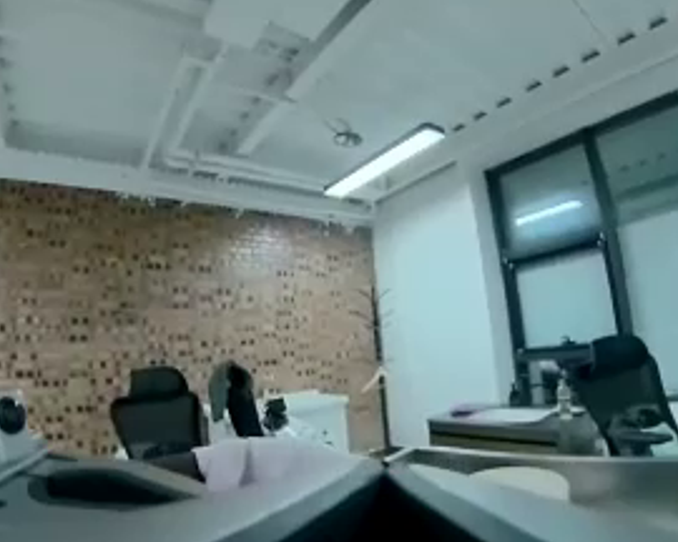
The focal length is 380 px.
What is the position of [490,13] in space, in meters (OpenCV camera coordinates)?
(0.878, -1.556, 1.900)

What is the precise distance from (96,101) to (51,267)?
1.311 meters

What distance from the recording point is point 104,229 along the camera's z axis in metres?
2.944

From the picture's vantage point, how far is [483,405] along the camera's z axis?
2.173 metres

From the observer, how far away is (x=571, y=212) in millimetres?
2719

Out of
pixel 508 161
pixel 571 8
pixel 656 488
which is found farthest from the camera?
pixel 508 161

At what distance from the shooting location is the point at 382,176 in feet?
13.333

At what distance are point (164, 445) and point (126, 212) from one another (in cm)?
200.3

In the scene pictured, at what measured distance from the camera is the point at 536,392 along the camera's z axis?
107.07 inches

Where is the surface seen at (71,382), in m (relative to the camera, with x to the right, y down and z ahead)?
(-2.048, 0.842, 2.577)

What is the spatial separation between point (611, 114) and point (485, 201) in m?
1.308

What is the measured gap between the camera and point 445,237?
3.416m

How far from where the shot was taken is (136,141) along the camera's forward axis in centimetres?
290.7

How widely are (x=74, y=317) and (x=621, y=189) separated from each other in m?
4.331

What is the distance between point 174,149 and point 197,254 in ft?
3.163

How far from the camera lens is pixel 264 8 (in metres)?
1.477

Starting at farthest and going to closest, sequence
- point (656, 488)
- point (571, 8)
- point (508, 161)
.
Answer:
1. point (508, 161)
2. point (571, 8)
3. point (656, 488)

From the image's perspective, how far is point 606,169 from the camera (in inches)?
98.50

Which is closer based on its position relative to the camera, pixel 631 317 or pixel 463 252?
pixel 631 317

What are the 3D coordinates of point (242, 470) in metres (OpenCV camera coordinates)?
(-0.162, 0.323, 0.577)

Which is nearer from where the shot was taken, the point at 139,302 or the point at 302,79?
the point at 302,79

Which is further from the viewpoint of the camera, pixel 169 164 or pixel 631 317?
pixel 169 164

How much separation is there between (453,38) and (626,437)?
2405 mm
